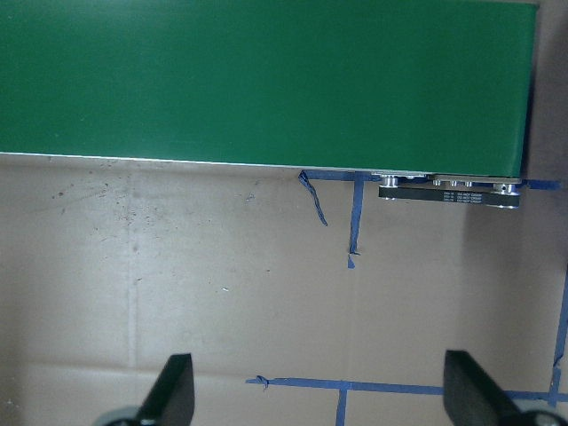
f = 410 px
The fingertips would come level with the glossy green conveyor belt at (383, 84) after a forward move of 225 mm.
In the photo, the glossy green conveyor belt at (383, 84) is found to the right of the gripper.
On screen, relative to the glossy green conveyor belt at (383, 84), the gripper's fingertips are lower.
